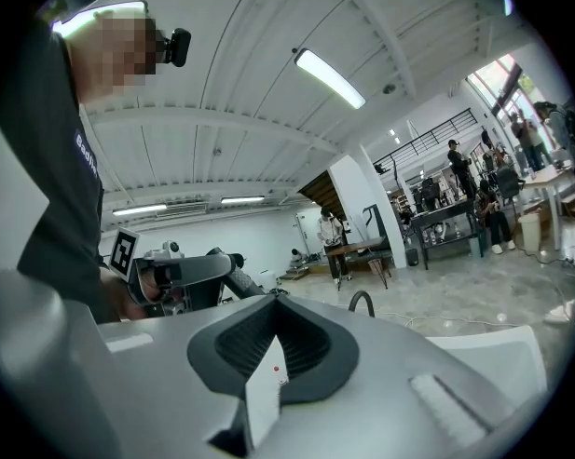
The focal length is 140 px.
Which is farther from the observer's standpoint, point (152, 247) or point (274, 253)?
point (274, 253)

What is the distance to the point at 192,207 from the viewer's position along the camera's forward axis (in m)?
3.267

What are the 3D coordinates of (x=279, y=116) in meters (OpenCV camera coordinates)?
(-0.112, -1.714, 1.786)

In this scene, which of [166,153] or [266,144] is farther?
[266,144]

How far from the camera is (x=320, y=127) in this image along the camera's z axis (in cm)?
223.1

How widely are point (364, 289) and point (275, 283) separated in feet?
9.011

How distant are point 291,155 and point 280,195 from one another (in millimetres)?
1896

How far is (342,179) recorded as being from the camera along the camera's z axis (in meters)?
3.479

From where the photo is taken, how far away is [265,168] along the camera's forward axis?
3100 mm

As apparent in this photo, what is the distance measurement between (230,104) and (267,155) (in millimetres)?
1389

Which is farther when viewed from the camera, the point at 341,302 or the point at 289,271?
the point at 289,271

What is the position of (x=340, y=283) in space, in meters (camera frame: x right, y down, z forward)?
(1.143, 1.161, 2.837)

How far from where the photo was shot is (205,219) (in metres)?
3.908

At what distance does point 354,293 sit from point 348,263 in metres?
1.163

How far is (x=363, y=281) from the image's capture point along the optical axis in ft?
8.203

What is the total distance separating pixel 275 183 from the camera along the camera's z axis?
385.0 centimetres

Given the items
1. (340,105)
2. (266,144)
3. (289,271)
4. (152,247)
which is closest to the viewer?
(340,105)

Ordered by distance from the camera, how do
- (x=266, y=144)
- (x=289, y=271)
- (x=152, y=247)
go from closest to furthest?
(x=266, y=144)
(x=152, y=247)
(x=289, y=271)

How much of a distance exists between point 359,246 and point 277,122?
2450 millimetres

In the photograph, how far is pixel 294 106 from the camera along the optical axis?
5.448 ft

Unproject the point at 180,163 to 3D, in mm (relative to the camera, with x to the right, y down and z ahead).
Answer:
(-1858, -1150, 1932)

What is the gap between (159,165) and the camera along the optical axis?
1729 mm

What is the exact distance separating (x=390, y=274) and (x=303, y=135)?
9.711ft
